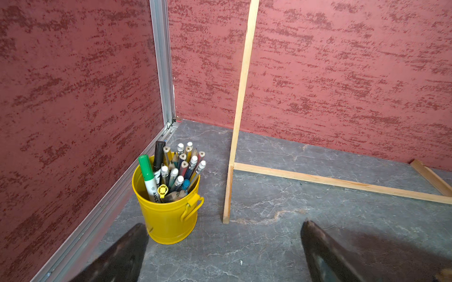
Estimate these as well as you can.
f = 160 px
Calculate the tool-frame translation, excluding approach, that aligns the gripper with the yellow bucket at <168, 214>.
Left 0.074 metres; down 0.092 metres.
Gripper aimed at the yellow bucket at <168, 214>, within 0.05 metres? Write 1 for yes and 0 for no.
0
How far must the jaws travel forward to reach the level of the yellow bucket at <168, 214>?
Approx. 0.086 metres.
